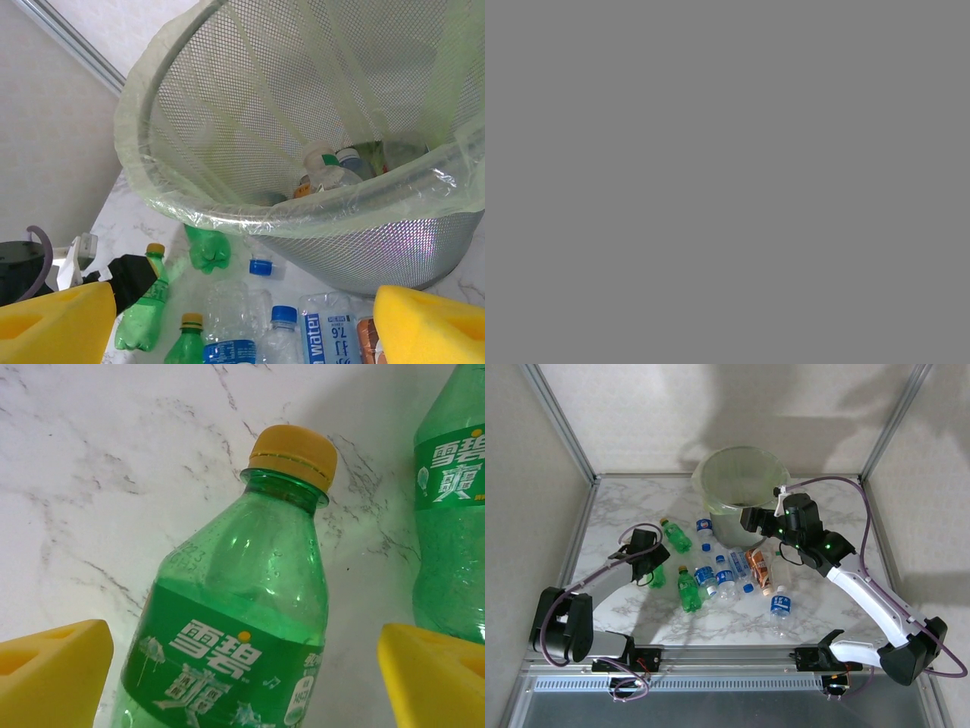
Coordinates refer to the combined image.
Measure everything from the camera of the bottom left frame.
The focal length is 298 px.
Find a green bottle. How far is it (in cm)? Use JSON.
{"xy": [242, 614], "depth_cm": 7.7}
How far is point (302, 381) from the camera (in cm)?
13.9
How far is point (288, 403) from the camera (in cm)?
13.7
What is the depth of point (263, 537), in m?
0.088
